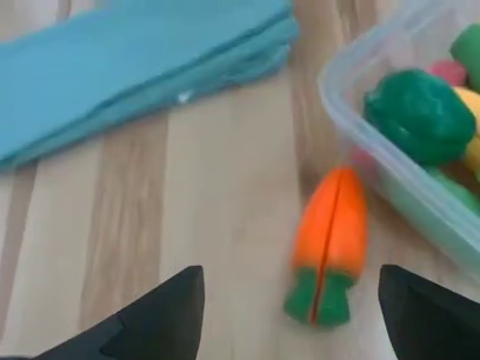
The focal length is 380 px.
**Question:** Give me the depth of the toy carrot at (327, 245). Give it in mm. Number only.
**Answer:** 194

**Question:** Before I pick it up, is the toy carrot at (327, 245) wider than 20 mm?
**Answer:** yes

**Question:** What's the overall length of the toy carrot at (327, 245)? Give it in mm. Number only.
**Answer:** 90

